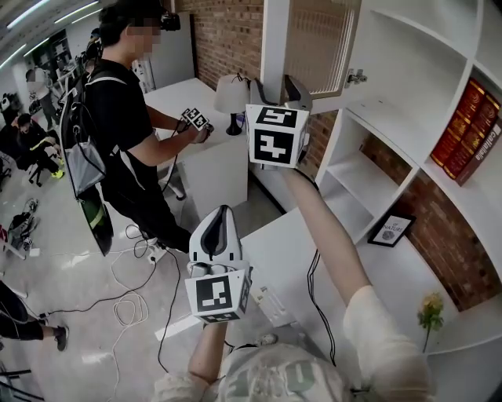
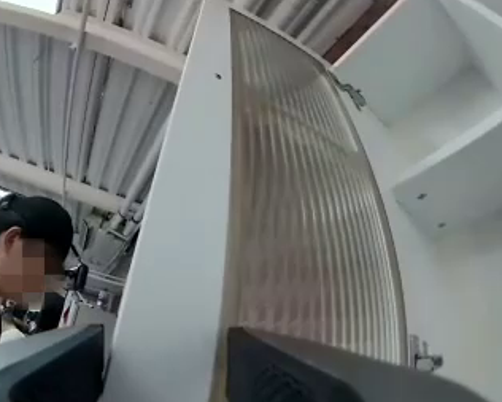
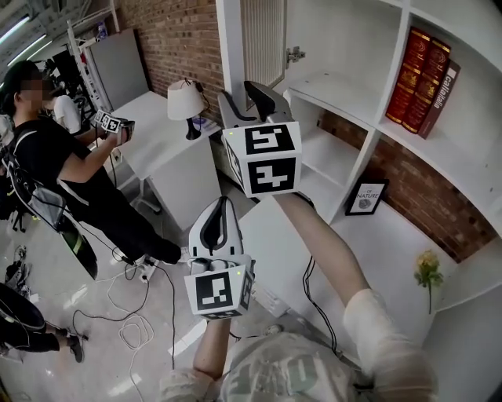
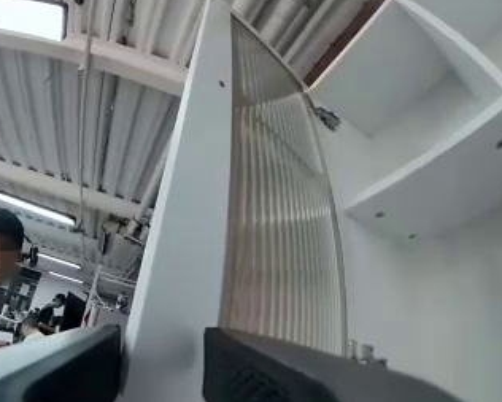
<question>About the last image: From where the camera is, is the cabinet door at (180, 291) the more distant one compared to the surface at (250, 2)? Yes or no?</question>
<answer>No.</answer>
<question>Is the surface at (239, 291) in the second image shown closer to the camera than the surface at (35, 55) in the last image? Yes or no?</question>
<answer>Yes.</answer>
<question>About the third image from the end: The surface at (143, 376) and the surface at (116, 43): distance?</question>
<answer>About 1517 millimetres.</answer>
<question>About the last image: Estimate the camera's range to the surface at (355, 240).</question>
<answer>About 358 millimetres.</answer>
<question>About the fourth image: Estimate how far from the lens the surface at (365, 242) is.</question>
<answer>About 382 millimetres.</answer>
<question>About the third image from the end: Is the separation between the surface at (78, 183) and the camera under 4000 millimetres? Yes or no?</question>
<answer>Yes.</answer>
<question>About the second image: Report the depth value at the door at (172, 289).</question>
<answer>About 97 millimetres.</answer>
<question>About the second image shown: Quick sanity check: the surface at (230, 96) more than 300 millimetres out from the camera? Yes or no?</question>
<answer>No.</answer>
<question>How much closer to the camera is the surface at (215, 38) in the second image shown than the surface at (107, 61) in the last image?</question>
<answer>927 millimetres.</answer>
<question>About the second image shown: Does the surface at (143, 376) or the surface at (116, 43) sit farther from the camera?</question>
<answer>The surface at (116, 43).</answer>
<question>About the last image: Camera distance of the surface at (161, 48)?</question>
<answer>About 1344 millimetres.</answer>
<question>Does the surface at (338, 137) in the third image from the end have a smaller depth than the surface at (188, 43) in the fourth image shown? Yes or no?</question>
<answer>Yes.</answer>
